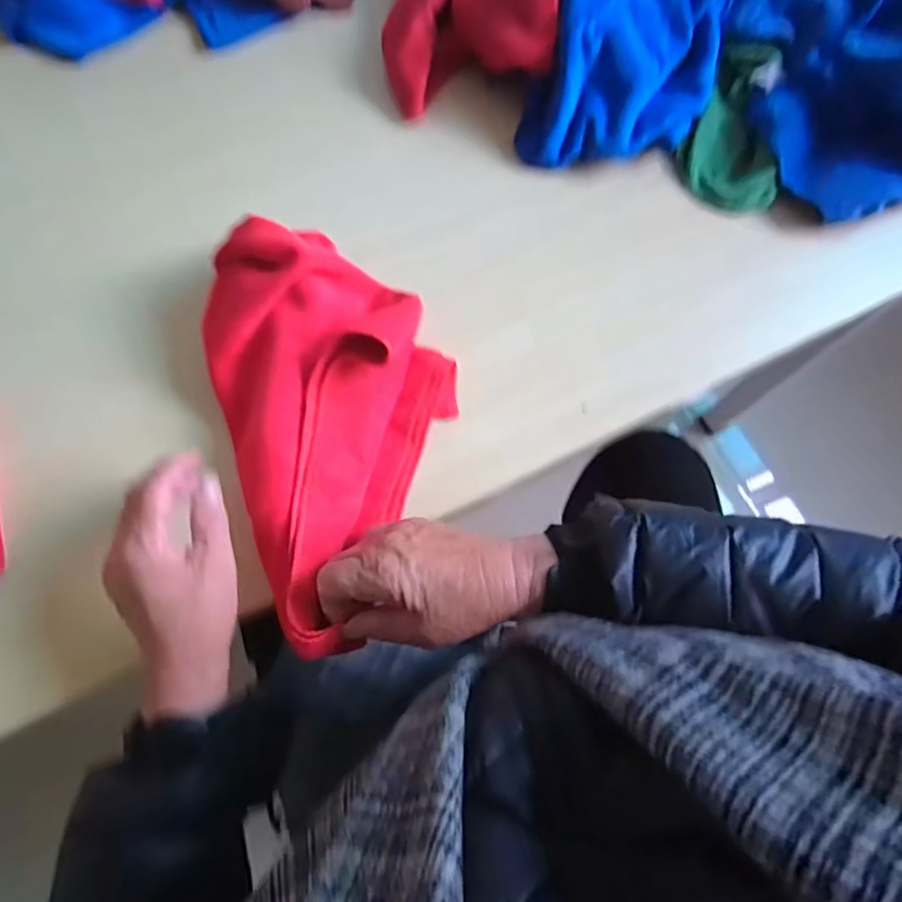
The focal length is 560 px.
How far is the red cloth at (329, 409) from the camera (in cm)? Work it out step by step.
Edges: (230, 232), (344, 647)
True span ≈ 30.6 cm
Span in pixels = sqrt((344 - 230)^2 + (647 - 232)^2) = 430 px
Depth = focal length * true span / span in pixels = 560 * 30.6 / 430 = 39.9 cm
